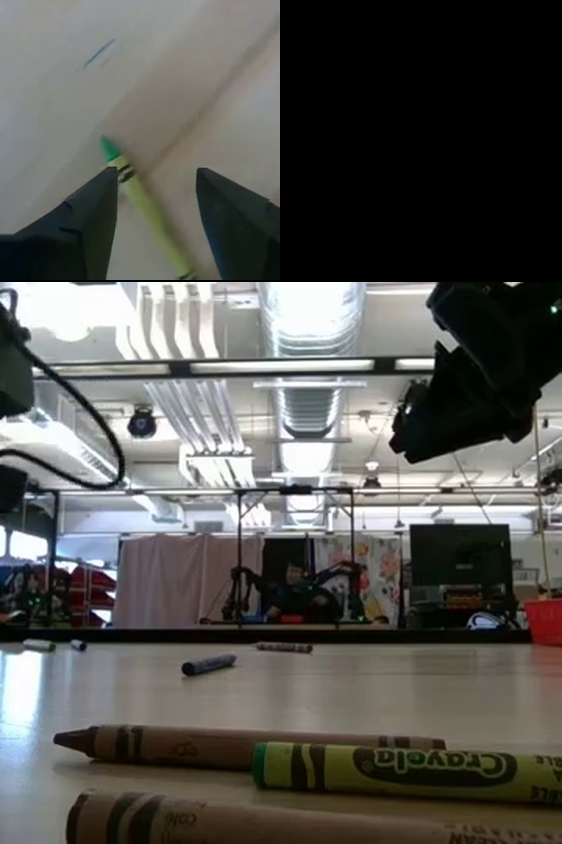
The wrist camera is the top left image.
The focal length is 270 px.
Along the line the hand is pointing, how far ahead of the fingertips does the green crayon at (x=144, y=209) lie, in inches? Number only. 0.8
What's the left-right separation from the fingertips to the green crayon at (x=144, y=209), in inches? left 0.2
